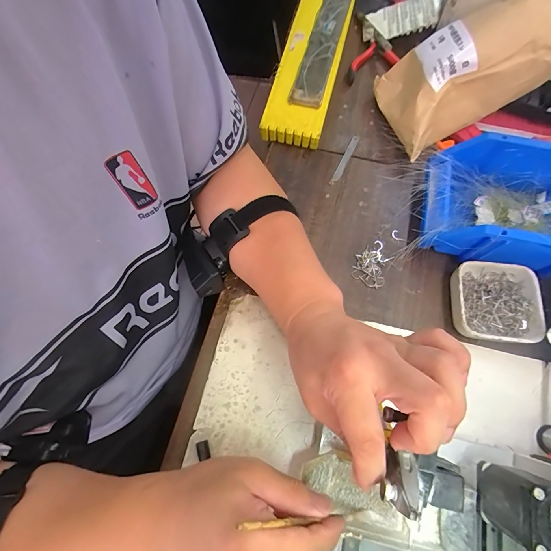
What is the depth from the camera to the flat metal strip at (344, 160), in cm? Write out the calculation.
Opposite edges: (357, 135), (332, 184)
True size across the view: about 7.3 cm
Apparent size = sqrt((357 - 332)^2 + (184 - 135)^2) = 55 px
Focal length: about 310 px
Distance = focal length * true size / apparent size = 310 * 7.3 / 55 = 41.1 cm
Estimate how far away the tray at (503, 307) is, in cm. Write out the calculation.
Opposite edges: (450, 302), (542, 302)
True size across the view: about 9.9 cm
Apparent size = 542 - 450 = 92 px
Distance = focal length * true size / apparent size = 310 * 9.9 / 92 = 33.4 cm
